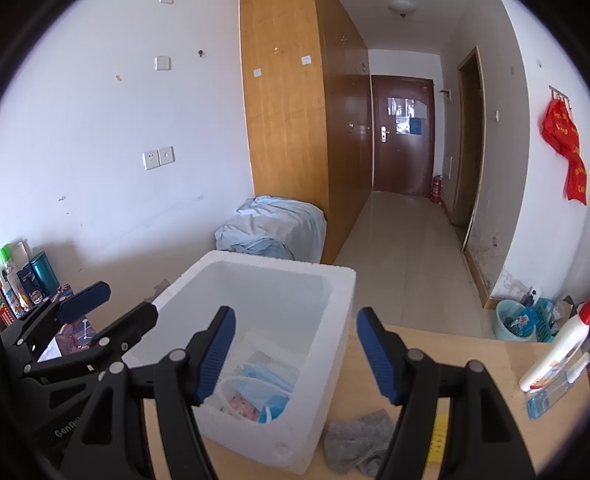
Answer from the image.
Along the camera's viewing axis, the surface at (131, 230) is 0.828 meters out.
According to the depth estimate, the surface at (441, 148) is 2.763 meters from the camera.
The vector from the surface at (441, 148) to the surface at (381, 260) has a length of 2.509 meters.
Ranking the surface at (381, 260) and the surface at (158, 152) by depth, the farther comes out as the surface at (381, 260).
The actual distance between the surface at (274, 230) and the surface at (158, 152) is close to 0.751 meters.
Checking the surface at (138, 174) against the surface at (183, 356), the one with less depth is the surface at (183, 356).
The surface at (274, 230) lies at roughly 1.229 meters from the camera.
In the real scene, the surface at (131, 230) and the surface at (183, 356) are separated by 1.046 meters, point to point.
